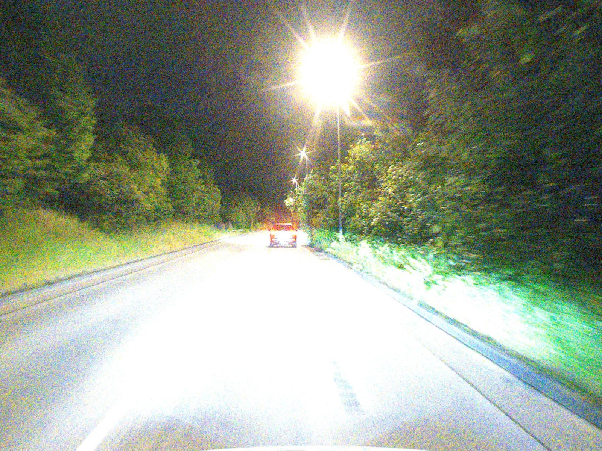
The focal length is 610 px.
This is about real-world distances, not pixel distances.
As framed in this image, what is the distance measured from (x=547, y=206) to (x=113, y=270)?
46.1 ft

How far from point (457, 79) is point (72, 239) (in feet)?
40.1

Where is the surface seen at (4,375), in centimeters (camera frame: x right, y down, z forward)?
(-293, 141, 596)

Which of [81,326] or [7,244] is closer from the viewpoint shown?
[81,326]

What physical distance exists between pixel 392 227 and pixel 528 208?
11.3 m

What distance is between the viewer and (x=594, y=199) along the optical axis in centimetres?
777

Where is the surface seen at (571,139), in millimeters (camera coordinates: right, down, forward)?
(3224, -971, 7278)

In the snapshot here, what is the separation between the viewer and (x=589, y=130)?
24.4 ft

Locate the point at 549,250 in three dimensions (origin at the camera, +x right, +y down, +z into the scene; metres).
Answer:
(2.71, 0.26, 6.65)

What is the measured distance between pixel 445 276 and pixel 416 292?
1.78 m

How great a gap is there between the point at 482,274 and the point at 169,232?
28.3m

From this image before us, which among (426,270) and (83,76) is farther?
(83,76)

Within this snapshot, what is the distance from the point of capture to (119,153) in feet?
96.8

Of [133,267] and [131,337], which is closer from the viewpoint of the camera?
[131,337]

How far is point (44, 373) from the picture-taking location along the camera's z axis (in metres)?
6.14

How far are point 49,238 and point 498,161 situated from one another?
11.6m

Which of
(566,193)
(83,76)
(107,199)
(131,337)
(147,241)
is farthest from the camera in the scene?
(147,241)

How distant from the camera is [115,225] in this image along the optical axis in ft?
78.5

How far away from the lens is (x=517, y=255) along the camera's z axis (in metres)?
8.62

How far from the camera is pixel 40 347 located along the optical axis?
24.2 ft

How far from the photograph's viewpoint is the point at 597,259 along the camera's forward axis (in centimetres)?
683

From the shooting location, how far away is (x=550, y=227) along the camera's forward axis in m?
7.71

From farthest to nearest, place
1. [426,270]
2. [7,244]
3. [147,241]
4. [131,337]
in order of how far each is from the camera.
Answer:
1. [147,241]
2. [7,244]
3. [426,270]
4. [131,337]
